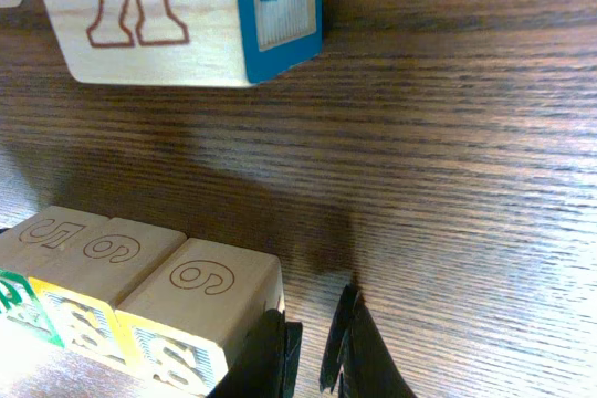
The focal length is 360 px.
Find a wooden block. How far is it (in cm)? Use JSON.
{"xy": [82, 282], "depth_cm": 9.1}
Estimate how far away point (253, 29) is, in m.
0.044
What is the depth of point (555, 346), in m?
0.080
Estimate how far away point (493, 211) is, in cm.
7.1
